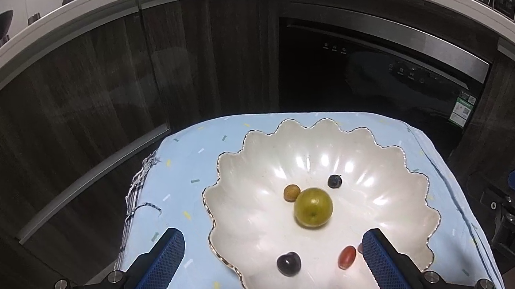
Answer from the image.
**Question:** Keeping the white scalloped bowl located at (396,171) where it is, which way must the green fruit located at (313,208) be moved to reach it, right or left?
**Answer:** Right

**Question:** In the photo, is the white scalloped bowl located at (396,171) further right or further left than the light blue cloth located at (188,175)?
**Answer:** Right

**Question:** For the red oval fruit located at (347,257) to reach the light blue cloth located at (188,175), which depth direction relative to the camera is needed: farther or closer?
**Answer:** Farther

**Question:** Do you think the green fruit located at (313,208) is narrow enough for the gripper fingers if they open to 3 inches? Answer yes or no.
**Answer:** Yes

